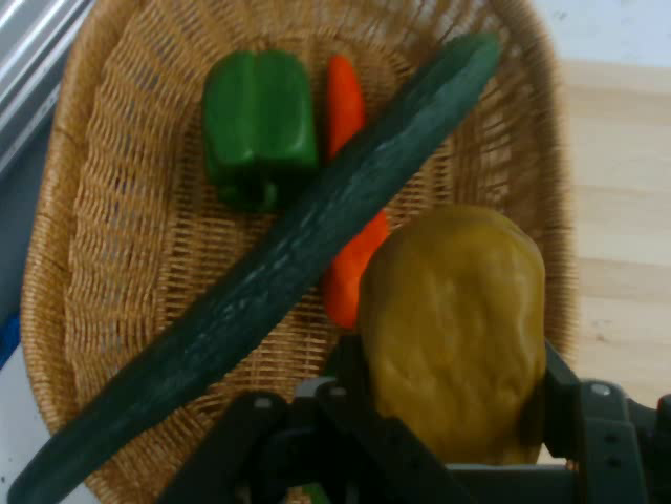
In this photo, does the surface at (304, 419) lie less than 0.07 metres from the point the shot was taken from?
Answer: no
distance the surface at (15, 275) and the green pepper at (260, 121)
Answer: around 0.170 metres
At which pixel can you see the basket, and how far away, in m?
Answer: (94, 263), 0.355 metres
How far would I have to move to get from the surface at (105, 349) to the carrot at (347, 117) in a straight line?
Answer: around 0.189 metres
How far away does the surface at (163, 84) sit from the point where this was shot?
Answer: around 0.396 metres
